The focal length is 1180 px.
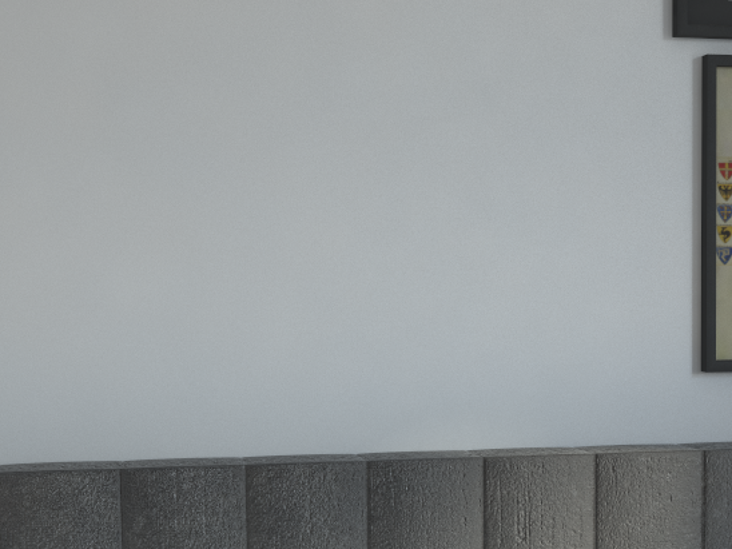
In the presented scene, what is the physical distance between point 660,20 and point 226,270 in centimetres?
79

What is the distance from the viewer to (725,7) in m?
1.92

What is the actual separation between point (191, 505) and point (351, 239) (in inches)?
18.8

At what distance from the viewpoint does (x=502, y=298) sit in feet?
6.06

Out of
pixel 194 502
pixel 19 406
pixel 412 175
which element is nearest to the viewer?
pixel 194 502

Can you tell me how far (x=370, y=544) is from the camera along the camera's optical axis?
163 centimetres

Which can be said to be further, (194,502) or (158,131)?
(158,131)

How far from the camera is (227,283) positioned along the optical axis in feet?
5.84

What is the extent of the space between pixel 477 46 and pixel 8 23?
692mm

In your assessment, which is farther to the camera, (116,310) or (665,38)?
(665,38)

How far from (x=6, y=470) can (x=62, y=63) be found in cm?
59

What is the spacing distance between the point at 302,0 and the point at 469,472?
74 cm

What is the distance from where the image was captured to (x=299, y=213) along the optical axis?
180cm

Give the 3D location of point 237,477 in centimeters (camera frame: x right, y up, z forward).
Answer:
(-18, -28, 161)

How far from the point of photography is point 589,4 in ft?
6.21

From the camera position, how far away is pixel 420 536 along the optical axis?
1642 millimetres

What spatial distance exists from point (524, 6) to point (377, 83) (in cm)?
26

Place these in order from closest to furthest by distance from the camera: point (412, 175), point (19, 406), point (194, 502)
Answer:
point (194, 502) → point (19, 406) → point (412, 175)

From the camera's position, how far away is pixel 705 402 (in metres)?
1.90

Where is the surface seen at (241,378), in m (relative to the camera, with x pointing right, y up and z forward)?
(-0.19, -0.16, 1.78)

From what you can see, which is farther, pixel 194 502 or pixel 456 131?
pixel 456 131

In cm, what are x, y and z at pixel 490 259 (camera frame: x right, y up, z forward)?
(19, 2, 185)

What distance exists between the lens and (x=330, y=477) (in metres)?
1.63
